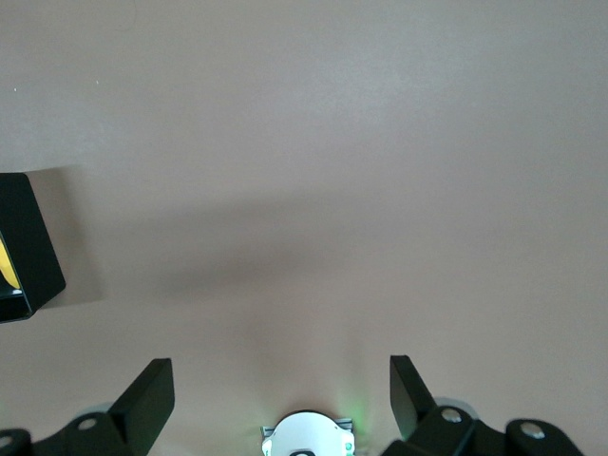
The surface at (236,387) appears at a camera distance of 74 centimetres.
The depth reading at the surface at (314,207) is 64 centimetres.
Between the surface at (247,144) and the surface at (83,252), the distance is 37 centimetres.
